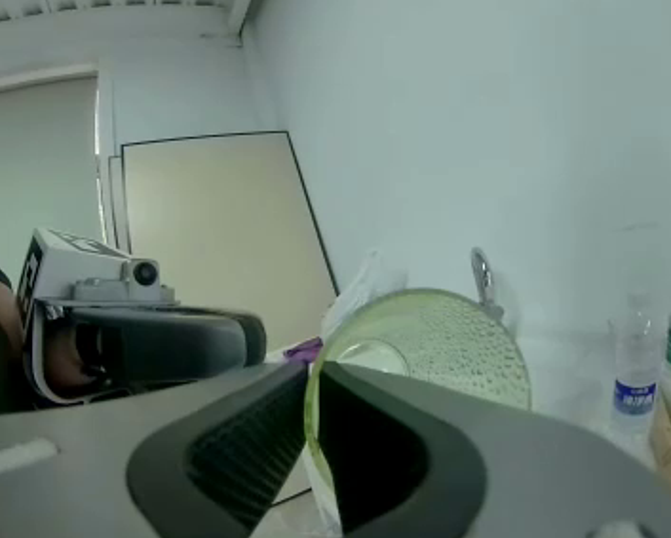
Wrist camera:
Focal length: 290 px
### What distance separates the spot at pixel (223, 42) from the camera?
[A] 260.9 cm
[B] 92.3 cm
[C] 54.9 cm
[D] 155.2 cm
D

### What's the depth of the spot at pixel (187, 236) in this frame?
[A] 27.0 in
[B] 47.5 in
B

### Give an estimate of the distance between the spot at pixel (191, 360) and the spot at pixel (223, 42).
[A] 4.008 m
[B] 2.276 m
B

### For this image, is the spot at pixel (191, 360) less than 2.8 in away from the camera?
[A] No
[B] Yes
A

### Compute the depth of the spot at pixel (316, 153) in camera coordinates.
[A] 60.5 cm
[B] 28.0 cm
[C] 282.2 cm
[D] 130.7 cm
D

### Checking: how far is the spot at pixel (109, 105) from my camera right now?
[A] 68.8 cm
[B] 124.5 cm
B

